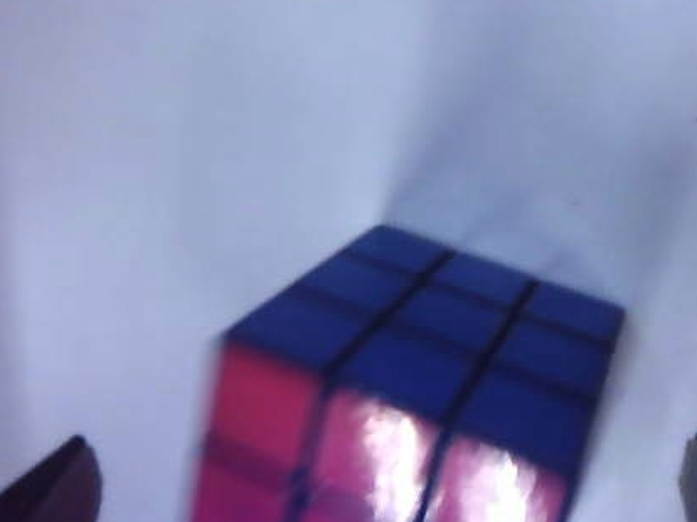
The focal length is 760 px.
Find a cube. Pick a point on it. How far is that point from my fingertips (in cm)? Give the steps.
Where the fingertips would meet: at (391, 447), depth ≈ 9.6 cm
Cube: at (406, 399), depth ≈ 11.1 cm
Forward = object depth − fingertip depth = 11.1 − 9.6 = 1.5 cm
Right of the fingertips ≈ 0.1 cm
Down from the fingertips ≈ -0.1 cm
Total distance = √(forward² + right² + down²) = √(1.5² + 0.1² + (-0.1)²) = 1.5 cm
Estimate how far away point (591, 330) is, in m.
0.144
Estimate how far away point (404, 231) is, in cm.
17.0
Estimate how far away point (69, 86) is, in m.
0.194
